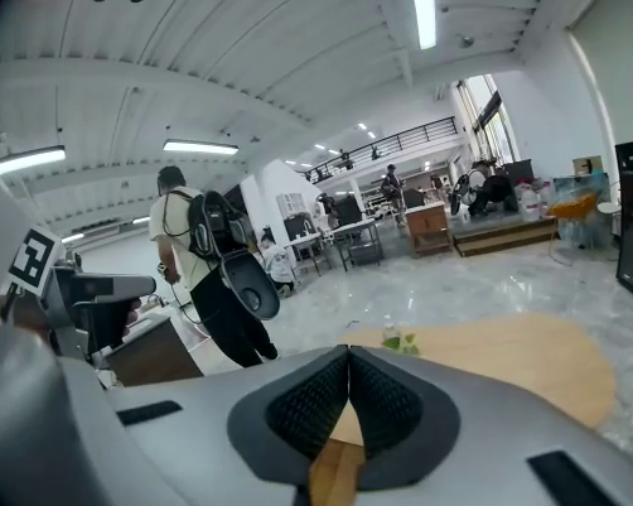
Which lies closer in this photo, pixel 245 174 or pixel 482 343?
pixel 482 343

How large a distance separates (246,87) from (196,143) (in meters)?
1.005

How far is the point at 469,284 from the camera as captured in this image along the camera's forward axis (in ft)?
4.940

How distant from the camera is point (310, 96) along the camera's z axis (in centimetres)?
250.0

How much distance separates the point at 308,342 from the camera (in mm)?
1693

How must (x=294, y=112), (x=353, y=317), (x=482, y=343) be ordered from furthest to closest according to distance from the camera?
(x=294, y=112) > (x=353, y=317) > (x=482, y=343)

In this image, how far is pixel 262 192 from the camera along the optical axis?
14.106 feet

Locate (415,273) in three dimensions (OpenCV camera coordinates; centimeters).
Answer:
(129.9, 27.1, 228.5)

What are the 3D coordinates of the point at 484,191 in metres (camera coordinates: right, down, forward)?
(3.048, -1.175, 2.586)

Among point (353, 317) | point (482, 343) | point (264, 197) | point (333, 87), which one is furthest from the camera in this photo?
point (264, 197)

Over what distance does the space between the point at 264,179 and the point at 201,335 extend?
10.975 ft

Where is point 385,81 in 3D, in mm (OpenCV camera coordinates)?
(984, -2789, 2315)

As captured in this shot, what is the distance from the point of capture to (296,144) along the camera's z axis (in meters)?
3.563

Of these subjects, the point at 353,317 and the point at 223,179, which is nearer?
the point at 353,317

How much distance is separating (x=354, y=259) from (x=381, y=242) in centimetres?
60.8

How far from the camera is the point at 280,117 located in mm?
2655

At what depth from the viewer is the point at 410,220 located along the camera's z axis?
2.640 meters

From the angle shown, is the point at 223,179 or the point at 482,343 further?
the point at 223,179

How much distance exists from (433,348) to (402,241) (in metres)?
2.876

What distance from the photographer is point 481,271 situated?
160.4 centimetres

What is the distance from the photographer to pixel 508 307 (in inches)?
38.69

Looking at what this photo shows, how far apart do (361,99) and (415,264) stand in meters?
2.933

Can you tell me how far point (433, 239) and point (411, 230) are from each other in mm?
475
